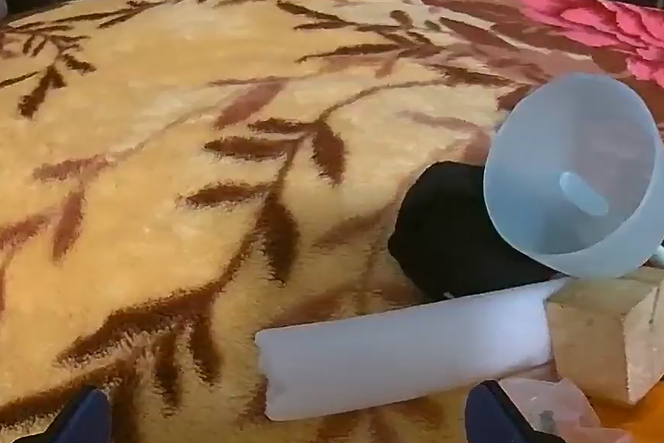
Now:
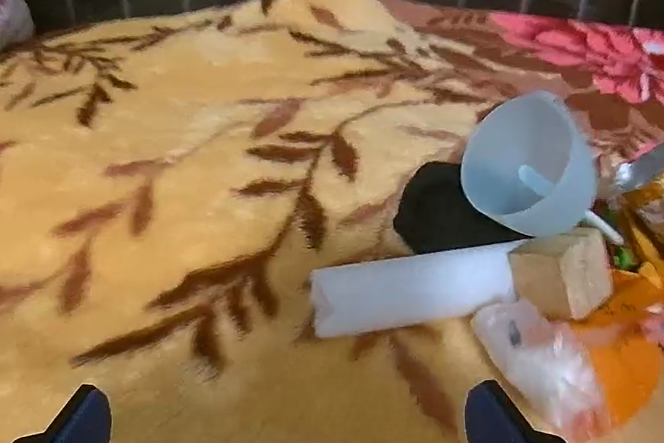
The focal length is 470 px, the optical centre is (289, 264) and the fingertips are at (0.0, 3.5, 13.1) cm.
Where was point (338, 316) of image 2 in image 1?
[294, 393]
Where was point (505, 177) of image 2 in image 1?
[542, 187]
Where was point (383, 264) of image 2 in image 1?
[364, 320]
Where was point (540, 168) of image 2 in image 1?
[589, 176]
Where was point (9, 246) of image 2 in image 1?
out of view
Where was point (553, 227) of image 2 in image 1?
[611, 268]
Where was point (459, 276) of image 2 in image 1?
[474, 332]
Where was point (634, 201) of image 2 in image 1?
out of view
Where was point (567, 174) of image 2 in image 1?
[646, 201]
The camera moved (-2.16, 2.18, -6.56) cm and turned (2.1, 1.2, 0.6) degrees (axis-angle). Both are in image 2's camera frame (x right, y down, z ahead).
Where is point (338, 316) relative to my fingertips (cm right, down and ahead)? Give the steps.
In image 1: (294, 393)
Lens distortion: small
Corrected for the turn = (294, 393) rotated by (-2.1, -1.2, -0.6) degrees = (286, 412)
Shift in y = 412 − 316 = 96 px
Pixels from centre = 412 − 264 = 148 px
Depth = (focal length × move down − pixels from centre × move ahead) / shift = (470 × 2.18 − 148 × (-6.56)) / 96 = (1024.6 − (-970.88)) / 96 = 1995.48 / 96 = 20.8 cm
Right of the camera = (x − centre x) × depth / focal length = (338 − 289) × 20.8 / 470 = 2.2 cm
Down from the camera = (y − centre y) × depth / focal length = (316 − 264) × 20.8 / 470 = 2.3 cm
Offset = (right, down, depth) − fingertips = (2.2, 2.3, 20.8) − (0.0, 3.5, 13.1) = (2.2, -1.2, 7.7) cm
Between the fingers? no
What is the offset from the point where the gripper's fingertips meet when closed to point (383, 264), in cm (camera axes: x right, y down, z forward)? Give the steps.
In image 1: (364, 320)
Lens distortion: small
Corrected for the turn = (364, 320) rotated by (-2.1, -1.2, -0.6) degrees = (355, 337)
Shift in y = 337 − 264 = 73 px
Pixels from centre = 337 − 264 = 73 px
Depth = (focal length × move down − pixels from centre × move ahead) / shift = (470 × 2.18 − 73 × (-6.56)) / 73 = (1024.6 − (-478.88)) / 73 = 1503.48 / 73 = 20.6 cm
Right of the camera = (x − centre x) × depth / focal length = (383 − 289) × 20.6 / 470 = 4.1 cm
Down from the camera = (y − centre y) × depth / focal length = (264 − 264) × 20.6 / 470 = 0.0 cm
Offset = (right, down, depth) − fingertips = (4.1, 0.0, 20.6) − (0.0, 3.5, 13.1) = (4.1, -3.5, 7.5) cm
Between the fingers? no
